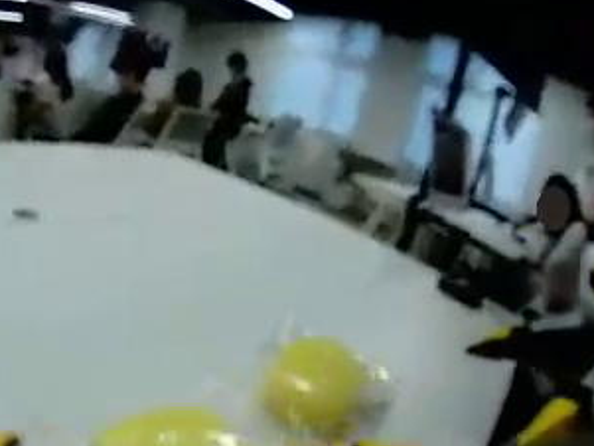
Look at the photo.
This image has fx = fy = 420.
Report the point-to-point distance between point column 391, row 387 and point column 283, row 8. (in centimetres) Digits only.

564.6

From this vantage point, how far off is point column 28, row 30 (centimetres)? Digits only.

243.7

Please tell me whether point column 283, row 8 or point column 431, row 433 is farther from the camera.

point column 283, row 8

How far is point column 391, row 387 from where the picture was taken (centimetres)? Digits only.

37.6

